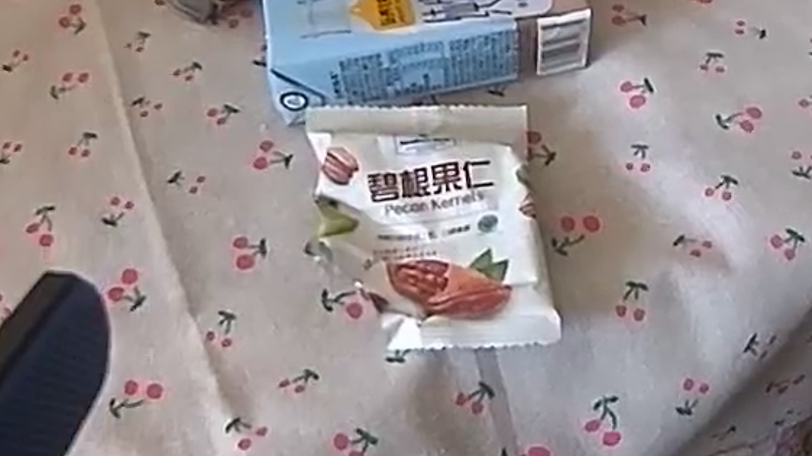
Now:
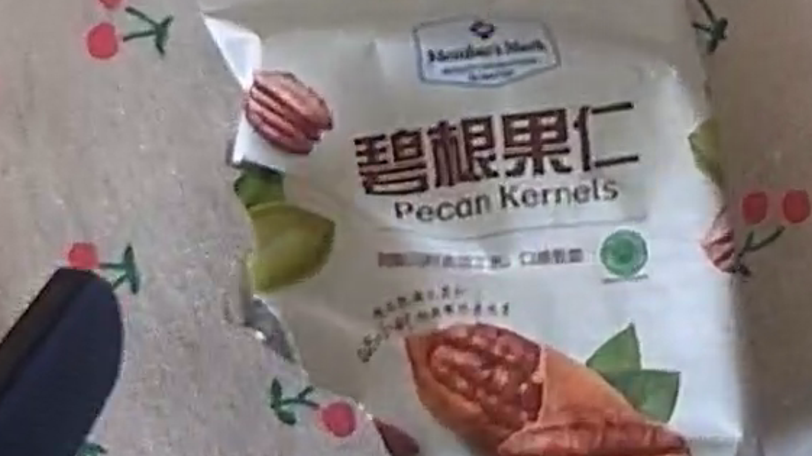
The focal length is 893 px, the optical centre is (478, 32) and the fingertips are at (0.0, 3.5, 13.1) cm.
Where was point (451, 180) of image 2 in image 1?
[409, 195]
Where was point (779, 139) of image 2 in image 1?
[579, 194]
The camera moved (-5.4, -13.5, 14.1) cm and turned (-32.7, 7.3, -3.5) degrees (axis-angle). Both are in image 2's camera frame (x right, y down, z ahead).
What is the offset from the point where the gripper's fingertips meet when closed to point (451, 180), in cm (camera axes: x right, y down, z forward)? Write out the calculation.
Match in image 1: (409, 195)
Lens distortion: small
With the camera's turn undone = (409, 195) rotated by (32.7, -7.3, 3.5) degrees = (287, -347)
Disparity in y = -347 - 180 = -527 px
Pixels from centre = -347 - 32 = -379 px
Depth = (focal length · move down - pixels from centre · move ahead) / disparity = (893 · (-13.5) - (-379) · 14.1) / (-527) = (-12055.5 - (-5343.9)) / (-527) = -6711.6 / (-527) = 12.7 cm
Right of the camera = (x - centre x) · depth / focal length = (451 - 478) · 12.7 / 893 = -0.4 cm
Down from the camera = (y - centre y) · depth / focal length = (180 - 32) · 12.7 / 893 = 2.1 cm
From the fingertips = (right, down, depth) - fingertips = (-0.4, 2.1, 12.7) - (0.0, 3.5, 13.1) = (-0.4, -1.4, -0.4) cm
Between the fingers? maybe
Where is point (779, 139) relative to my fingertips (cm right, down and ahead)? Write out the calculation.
Match in image 1: (579, 194)
Lens distortion: small
With the camera's turn undone = (579, 194) rotated by (32.7, -7.3, 3.5) degrees = (470, -333)
Disparity in y = -333 - 139 = -472 px
Pixels from centre = -333 - 32 = -365 px
Depth = (focal length · move down - pixels from centre · move ahead) / disparity = (893 · (-13.5) - (-365) · 14.1) / (-472) = (-12055.5 - (-5146.5)) / (-472) = -6909 / (-472) = 14.6 cm
Right of the camera ≈ 5.2 cm
Down from the camera ≈ 1.8 cm
From the fingertips = (right, down, depth) - fingertips = (5.2, 1.8, 14.6) - (0.0, 3.5, 13.1) = (5.2, -1.7, 1.5) cm
Between the fingers? no
